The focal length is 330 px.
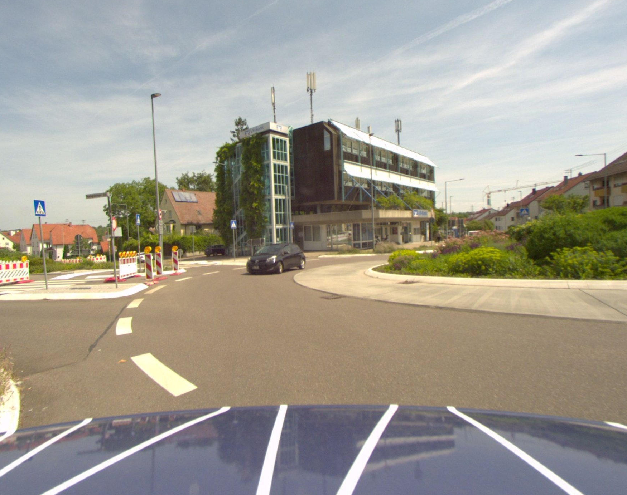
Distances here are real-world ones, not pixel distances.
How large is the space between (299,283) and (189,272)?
997 cm

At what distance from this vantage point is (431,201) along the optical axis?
162 feet

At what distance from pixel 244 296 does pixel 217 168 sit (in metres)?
30.9

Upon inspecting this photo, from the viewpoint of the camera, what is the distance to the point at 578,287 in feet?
26.3

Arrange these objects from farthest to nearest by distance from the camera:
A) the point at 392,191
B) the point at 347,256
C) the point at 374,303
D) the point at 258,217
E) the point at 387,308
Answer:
1. the point at 392,191
2. the point at 258,217
3. the point at 347,256
4. the point at 374,303
5. the point at 387,308

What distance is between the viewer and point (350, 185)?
3606cm

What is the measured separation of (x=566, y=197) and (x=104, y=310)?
77.5 metres

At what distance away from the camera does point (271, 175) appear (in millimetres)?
33049

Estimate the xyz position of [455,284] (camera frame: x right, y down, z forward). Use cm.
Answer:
(387, 103, 945)

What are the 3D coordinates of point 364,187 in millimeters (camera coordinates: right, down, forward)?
(5700, -6969, 38458)

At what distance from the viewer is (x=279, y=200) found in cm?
3553

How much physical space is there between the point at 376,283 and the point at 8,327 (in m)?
10.0

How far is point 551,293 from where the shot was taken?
8.08 m

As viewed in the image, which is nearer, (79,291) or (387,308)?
(387,308)

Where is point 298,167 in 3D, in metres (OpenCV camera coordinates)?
(-1.84, -8.91, 36.17)

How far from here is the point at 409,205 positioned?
124 feet

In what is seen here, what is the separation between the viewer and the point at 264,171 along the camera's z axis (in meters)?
33.5

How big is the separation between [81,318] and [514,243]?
12876mm

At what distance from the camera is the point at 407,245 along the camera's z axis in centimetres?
3524

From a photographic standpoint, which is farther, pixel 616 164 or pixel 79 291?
pixel 616 164

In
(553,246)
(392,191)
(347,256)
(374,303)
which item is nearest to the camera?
(374,303)

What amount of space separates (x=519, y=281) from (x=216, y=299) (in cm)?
828

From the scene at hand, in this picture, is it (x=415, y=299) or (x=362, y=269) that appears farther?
(x=362, y=269)
